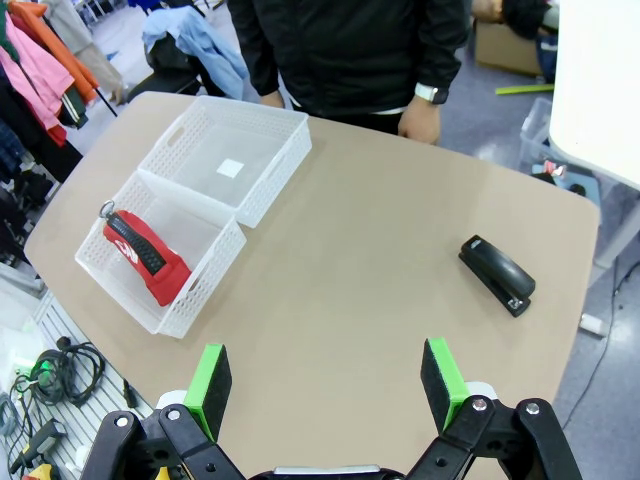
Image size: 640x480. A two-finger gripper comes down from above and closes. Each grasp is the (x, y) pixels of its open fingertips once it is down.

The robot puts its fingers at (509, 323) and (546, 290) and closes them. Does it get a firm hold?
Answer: No

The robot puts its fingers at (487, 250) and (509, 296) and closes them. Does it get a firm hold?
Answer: No

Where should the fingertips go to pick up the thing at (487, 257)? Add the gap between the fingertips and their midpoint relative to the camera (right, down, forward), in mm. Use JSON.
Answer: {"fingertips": [[479, 288], [515, 257]], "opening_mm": 69, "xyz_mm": [231, 33, 434]}

